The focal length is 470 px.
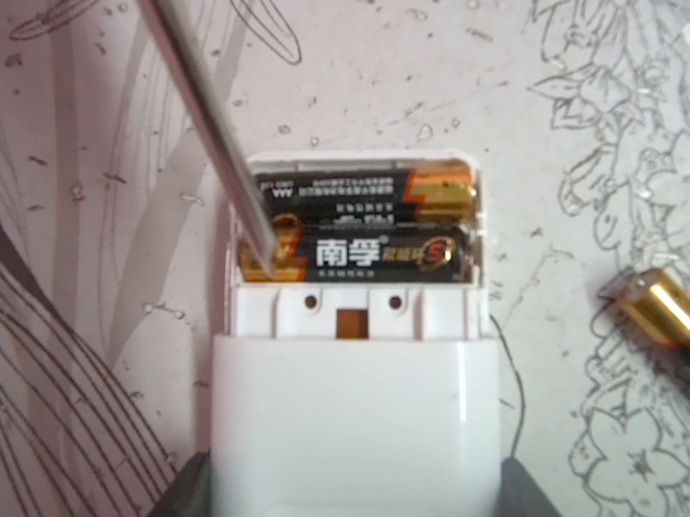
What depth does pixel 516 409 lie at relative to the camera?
0.101m

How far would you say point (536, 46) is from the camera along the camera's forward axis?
10.0 cm

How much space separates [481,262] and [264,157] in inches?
1.94

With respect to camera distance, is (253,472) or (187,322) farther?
(187,322)

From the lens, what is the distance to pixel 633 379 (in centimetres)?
9.8

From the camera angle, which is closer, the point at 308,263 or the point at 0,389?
the point at 308,263

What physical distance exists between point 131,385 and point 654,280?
0.110 metres

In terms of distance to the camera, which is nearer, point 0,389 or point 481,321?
point 481,321

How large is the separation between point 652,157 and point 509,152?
29 millimetres

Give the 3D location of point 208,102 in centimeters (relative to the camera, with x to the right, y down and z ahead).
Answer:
(-1.9, -2.0, 6.4)

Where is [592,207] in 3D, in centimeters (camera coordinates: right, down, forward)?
(5.2, -1.1, 9.9)

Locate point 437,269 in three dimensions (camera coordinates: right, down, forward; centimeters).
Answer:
(1.7, 0.1, 8.9)

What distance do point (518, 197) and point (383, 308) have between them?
38 millimetres

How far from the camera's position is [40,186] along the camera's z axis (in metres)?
0.113

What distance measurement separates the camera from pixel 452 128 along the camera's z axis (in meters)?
0.102

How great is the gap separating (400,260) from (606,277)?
4.5cm

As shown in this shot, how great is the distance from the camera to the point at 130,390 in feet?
0.362

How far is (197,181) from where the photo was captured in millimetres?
109

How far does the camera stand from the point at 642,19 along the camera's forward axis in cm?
9.8

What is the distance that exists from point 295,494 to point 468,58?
0.291 ft

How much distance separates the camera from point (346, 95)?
0.105 meters
